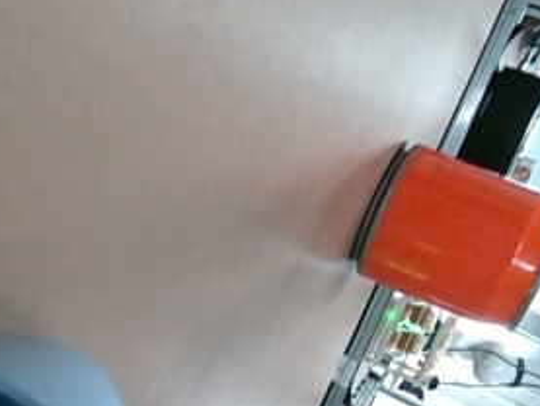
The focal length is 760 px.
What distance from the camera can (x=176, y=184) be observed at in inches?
12.99

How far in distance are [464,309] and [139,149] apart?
80.4cm

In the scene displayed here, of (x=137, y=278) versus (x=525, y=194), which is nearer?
(x=137, y=278)

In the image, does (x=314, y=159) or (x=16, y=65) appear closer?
(x=16, y=65)

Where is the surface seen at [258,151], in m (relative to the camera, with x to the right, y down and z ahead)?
(-0.008, -0.028, 0.423)

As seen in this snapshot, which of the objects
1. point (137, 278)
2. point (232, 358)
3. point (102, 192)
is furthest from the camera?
point (232, 358)

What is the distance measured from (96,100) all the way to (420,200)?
77.2cm

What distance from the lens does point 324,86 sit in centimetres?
50.1

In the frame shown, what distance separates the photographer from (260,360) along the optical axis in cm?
68.3

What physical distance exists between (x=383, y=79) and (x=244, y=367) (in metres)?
0.274

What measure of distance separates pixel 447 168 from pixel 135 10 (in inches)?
31.41

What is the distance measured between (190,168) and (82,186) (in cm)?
9.1

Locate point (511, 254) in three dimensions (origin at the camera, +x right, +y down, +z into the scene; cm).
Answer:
(29.0, 6.5, 96.7)

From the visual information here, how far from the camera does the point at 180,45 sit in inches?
11.07

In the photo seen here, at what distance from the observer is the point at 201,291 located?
0.429m

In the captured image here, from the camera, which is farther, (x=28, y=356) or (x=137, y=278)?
(x=137, y=278)

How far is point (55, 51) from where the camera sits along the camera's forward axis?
0.207m

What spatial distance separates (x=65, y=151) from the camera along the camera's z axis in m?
0.232

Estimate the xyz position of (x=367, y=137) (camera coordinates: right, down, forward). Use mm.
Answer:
(87, -59, 724)

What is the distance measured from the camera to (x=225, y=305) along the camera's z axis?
19.22 inches

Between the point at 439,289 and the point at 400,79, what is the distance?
13.56 inches

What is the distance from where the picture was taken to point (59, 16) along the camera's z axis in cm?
20.3

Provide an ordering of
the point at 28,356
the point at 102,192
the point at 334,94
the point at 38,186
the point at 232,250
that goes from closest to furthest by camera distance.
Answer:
the point at 28,356 → the point at 38,186 → the point at 102,192 → the point at 232,250 → the point at 334,94
